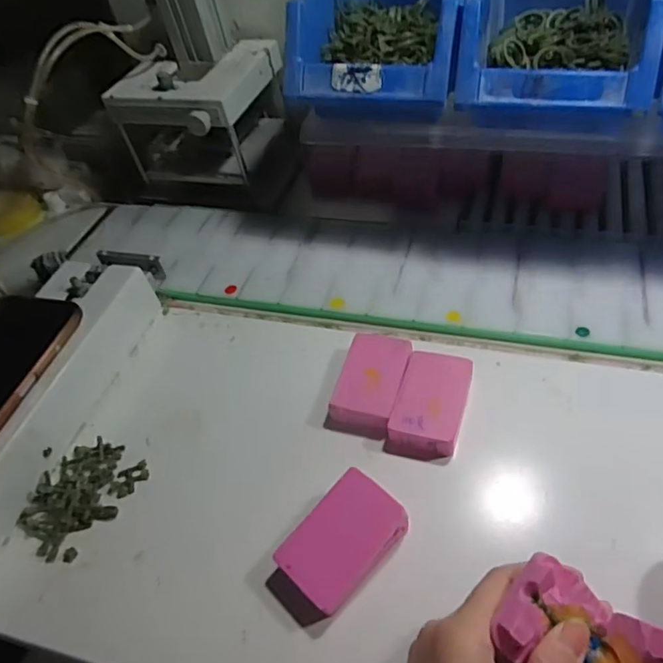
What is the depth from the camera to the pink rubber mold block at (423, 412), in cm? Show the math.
Edges: (442, 354), (415, 459)
Physical size parallel to the image plane ≈ 7.3 cm
Apparent size = sqrt((442 - 415)^2 + (459 - 354)^2) = 108 px
Focal length ≈ 530 px
Depth = focal length * physical size / apparent size = 530 * 7.3 / 108 = 35.8 cm
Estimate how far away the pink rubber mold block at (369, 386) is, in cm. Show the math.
Edges: (381, 335), (352, 433)
Physical size parallel to the image plane ≈ 7.2 cm
Apparent size = sqrt((381 - 352)^2 + (433 - 335)^2) = 102 px
Depth = focal length * physical size / apparent size = 530 * 7.2 / 102 = 37.4 cm
